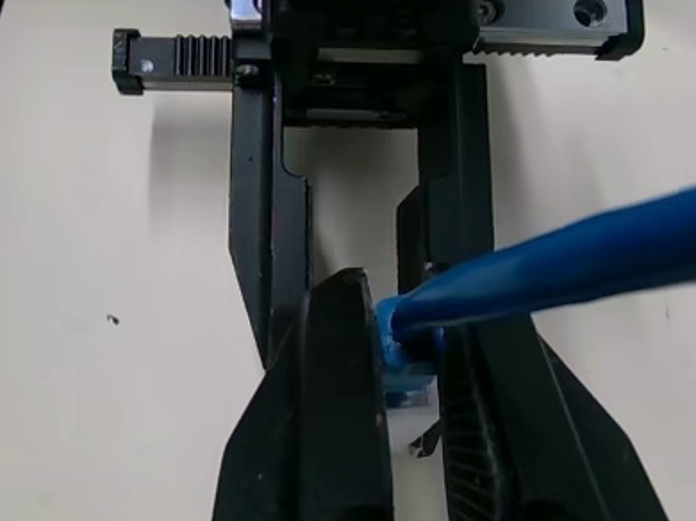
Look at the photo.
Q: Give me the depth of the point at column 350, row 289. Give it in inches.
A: 3.3 in
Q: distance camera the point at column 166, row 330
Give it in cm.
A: 15.2 cm
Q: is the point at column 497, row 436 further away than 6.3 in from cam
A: no
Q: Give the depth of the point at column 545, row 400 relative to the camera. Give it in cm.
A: 6.9 cm
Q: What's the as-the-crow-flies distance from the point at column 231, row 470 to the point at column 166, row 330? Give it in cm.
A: 9.1 cm
